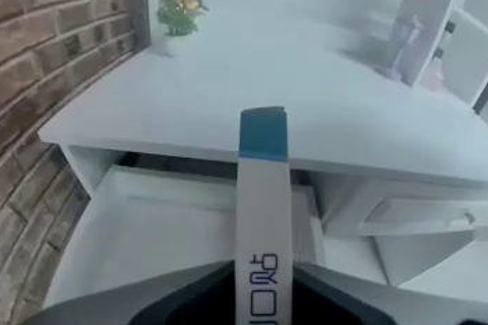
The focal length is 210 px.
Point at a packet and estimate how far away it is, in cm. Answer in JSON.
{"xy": [262, 211], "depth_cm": 8.4}
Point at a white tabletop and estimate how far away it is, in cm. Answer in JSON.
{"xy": [265, 91], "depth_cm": 30.8}
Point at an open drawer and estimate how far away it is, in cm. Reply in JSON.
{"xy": [155, 222], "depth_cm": 33.4}
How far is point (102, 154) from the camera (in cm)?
29.8
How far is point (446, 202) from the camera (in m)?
0.282
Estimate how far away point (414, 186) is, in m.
0.246
